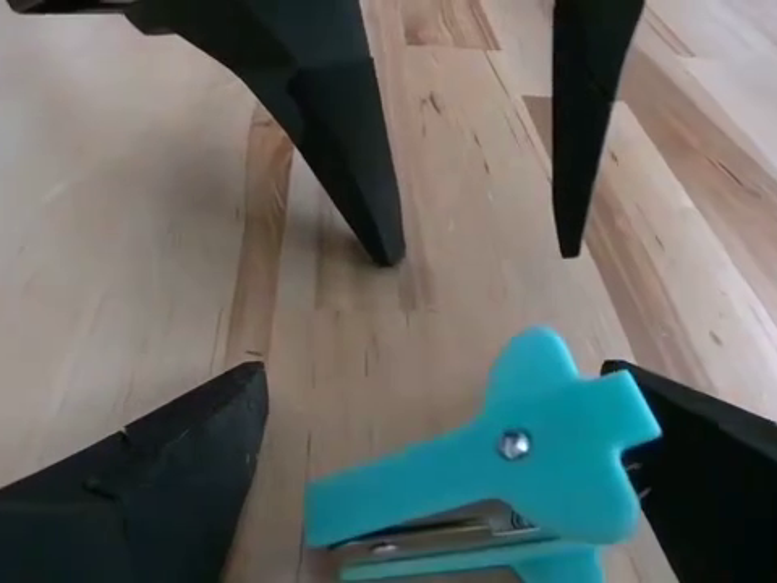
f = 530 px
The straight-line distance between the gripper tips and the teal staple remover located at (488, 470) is 1.4 in.
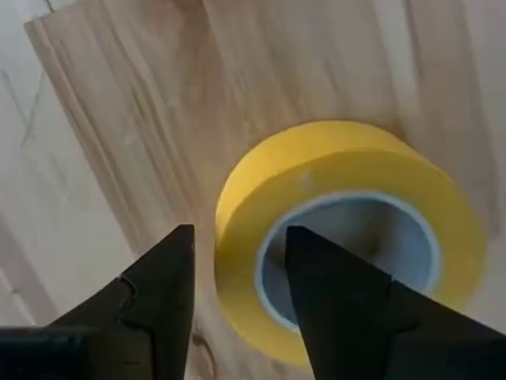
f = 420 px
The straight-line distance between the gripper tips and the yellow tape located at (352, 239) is 1.2 in.
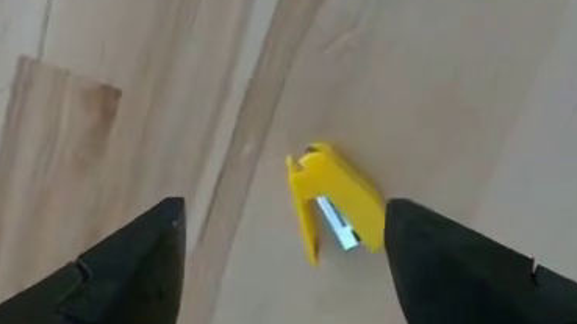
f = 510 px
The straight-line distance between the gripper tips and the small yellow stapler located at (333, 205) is 2.8 in.
